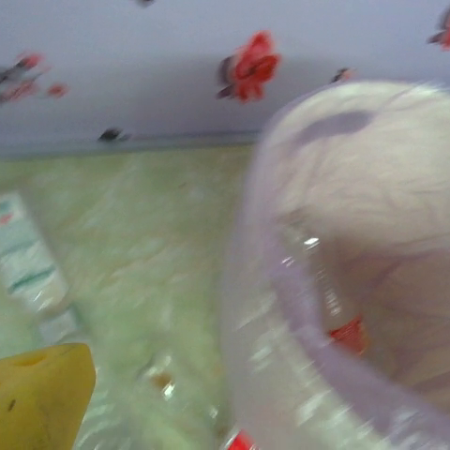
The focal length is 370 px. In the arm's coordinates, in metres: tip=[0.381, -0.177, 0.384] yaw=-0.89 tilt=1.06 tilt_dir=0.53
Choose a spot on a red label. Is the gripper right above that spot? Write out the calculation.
Red label: at (350, 336)
Going straight down, the gripper lands at: (191, 416)
Offset right in the picture ≈ 0.151 m
Offset up in the picture ≈ 0.075 m
Picture right, in the arm's axes = (cos(yaw), sin(yaw)) = (cos(-0.89), sin(-0.89)) = (0.629, -0.777)
Picture up, in the arm's axes = (-sin(yaw), cos(yaw)) = (0.777, 0.629)
Move = offset right × picture right + offset up × picture up = 0.151 × (0.629, -0.777) + 0.075 × (0.777, 0.629) = (0.153, -0.070) m
New position = tip + move = (0.381, -0.177) + (0.153, -0.070) = (0.534, -0.247) m
Distance to move = √(0.153² + (-0.070)²) = 0.168 m
Lined up (within 0.02 m)? 0.168 ≥ 0.02, so no
